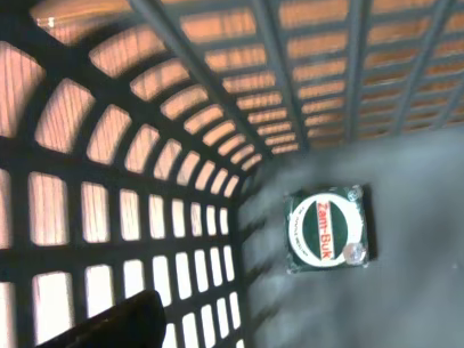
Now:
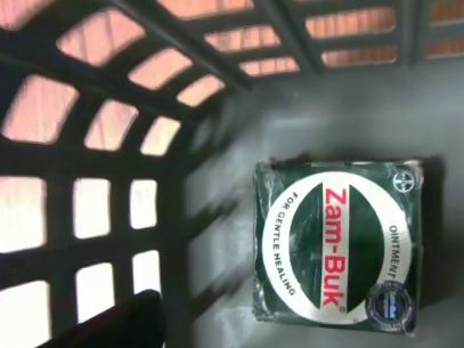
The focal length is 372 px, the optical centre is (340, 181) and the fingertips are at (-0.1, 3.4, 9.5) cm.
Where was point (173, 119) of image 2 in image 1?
[235, 176]
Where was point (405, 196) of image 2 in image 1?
[354, 202]
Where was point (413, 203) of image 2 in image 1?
[359, 204]
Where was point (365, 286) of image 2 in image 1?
[341, 246]
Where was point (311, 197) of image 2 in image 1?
[311, 208]
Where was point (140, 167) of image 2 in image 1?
[222, 202]
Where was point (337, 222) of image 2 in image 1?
[324, 218]
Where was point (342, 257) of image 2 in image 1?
[329, 234]
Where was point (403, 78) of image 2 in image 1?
[346, 150]
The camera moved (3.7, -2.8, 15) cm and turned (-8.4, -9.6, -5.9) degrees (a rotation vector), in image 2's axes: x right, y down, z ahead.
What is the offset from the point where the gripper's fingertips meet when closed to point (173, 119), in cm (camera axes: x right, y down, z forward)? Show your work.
In image 1: (235, 176)
Lens distortion: small
Corrected for the turn = (235, 176) rotated by (8.4, 9.6, 5.9) degrees = (303, 114)
Parallax in x = 303 - 173 = 130 px
Pixels from centre = 303 - 340 = -37 px
Depth = (focal length * move right - pixels from centre * move ahead) / parallax = (372 * 3.7 - (-37) * 15) / 130 = (1376.4 - (-555)) / 130 = 1931.4 / 130 = 14.9 cm
Right of the camera = (x - centre x) * depth / focal length = (173 - 340) * 14.9 / 372 = -6.7 cm
Down from the camera = (y - centre y) * depth / focal length = (119 - 181) * 14.9 / 372 = -2.5 cm
Offset = (right, down, depth) - fingertips = (-6.7, -2.5, 14.9) - (-0.1, 3.4, 9.5) = (-6.6, -5.9, 5.4) cm
Would the fingertips close on that exact spot? no
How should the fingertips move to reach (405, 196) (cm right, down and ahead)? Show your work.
In image 1: (354, 202)
Lens distortion: small
Corrected for the turn = (354, 202) rotated by (8.4, 9.6, 5.9) degrees = (418, 152)
Parallax in y = 152 - 196 = -44 px
Pixels from centre = 152 - 181 = -29 px
Depth = (focal length * move down - pixels from centre * move ahead) / parallax = (372 * (-2.8) - (-29) * 15) / (-44) = (-1041.6 - (-435)) / (-44) = -606.6 / (-44) = 13.8 cm
Right of the camera = (x - centre x) * depth / focal length = (405 - 340) * 13.8 / 372 = 2.4 cm
Down from the camera = (y - centre y) * depth / focal length = (196 - 181) * 13.8 / 372 = 0.6 cm
Offset = (right, down, depth) - fingertips = (2.4, 0.6, 13.8) - (-0.1, 3.4, 9.5) = (2.5, -2.8, 4.3) cm
Would the fingertips close on that exact spot? no
